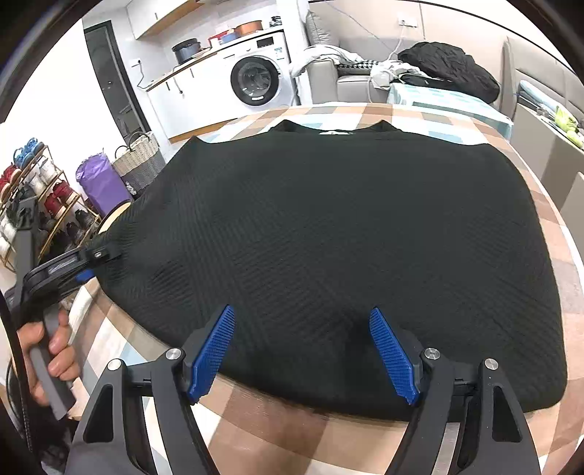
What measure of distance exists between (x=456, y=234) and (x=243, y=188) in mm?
227

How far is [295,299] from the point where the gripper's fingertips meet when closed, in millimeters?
22

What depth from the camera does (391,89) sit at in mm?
1087

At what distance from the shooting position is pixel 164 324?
0.15 meters

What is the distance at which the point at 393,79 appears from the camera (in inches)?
42.70

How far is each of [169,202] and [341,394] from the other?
11.68 inches

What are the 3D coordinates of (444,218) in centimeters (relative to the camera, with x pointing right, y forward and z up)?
(13.1, 17.1, 2.8)

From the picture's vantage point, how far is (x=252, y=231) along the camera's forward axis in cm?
20.0

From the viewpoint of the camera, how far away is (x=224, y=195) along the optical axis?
245 mm

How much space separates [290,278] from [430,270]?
0.344 feet

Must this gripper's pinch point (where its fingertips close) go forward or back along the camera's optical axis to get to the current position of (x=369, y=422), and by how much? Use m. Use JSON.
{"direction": "back", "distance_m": 0.032}

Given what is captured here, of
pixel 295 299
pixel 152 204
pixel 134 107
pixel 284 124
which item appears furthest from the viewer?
pixel 134 107

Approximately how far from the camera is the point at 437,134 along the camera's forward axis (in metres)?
0.30

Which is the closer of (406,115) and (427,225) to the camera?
(427,225)

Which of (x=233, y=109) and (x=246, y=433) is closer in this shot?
(x=246, y=433)

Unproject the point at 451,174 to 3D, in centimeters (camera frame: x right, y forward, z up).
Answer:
(17.9, 20.9, 8.9)

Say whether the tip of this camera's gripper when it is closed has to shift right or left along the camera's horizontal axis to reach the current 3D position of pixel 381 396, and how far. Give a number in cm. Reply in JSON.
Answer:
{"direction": "right", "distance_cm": 4.5}

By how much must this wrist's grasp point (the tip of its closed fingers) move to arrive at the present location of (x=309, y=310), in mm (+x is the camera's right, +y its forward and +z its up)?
(5, 15, -4)

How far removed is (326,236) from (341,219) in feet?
0.08

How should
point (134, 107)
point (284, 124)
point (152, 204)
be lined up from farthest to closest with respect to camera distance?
1. point (134, 107)
2. point (284, 124)
3. point (152, 204)

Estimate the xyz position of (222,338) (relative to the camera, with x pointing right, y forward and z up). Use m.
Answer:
(-0.038, 0.097, -0.042)

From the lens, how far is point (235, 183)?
25.6cm

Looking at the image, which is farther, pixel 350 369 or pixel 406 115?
pixel 406 115

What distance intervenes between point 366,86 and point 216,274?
1.68 metres

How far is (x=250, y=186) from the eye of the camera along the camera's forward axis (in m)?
0.25

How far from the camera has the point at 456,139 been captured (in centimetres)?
28.6

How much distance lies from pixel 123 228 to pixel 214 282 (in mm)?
217
